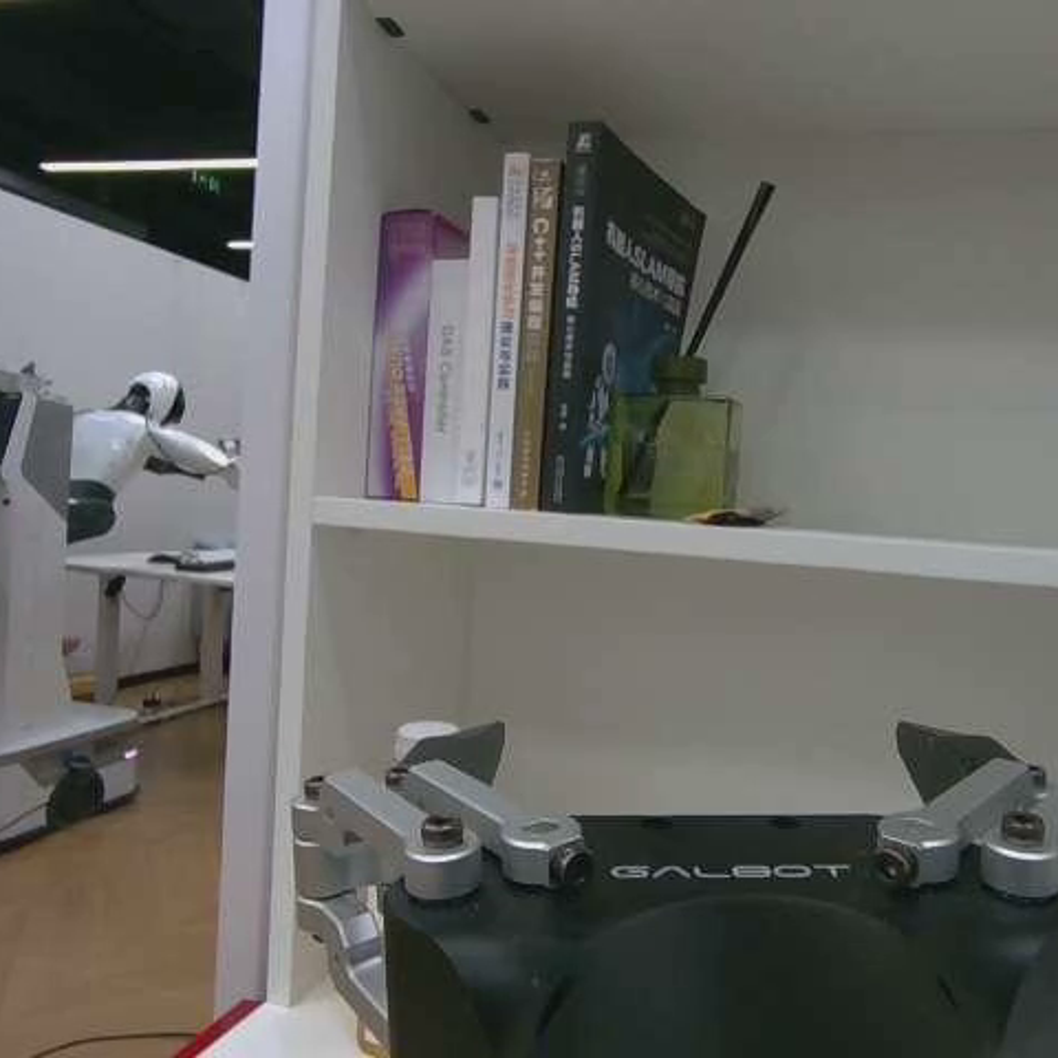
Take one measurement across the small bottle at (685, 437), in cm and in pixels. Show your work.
Actual span ≈ 9.1 cm
Edges: (611, 432), (737, 441)
Apparent span = √((737 - 611)² + (441 - 432)²) = 126 px
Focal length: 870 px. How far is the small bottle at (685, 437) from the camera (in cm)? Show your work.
Depth = focal length × actual span / apparent span = 870 × 9.1 / 126 = 62.8 cm
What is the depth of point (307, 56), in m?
0.81
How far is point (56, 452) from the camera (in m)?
2.44
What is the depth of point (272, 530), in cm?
84.4
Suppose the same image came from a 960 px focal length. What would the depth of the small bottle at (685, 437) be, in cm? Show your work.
Depth = focal length × actual span / apparent span = 960 × 9.1 / 126 = 69.3 cm
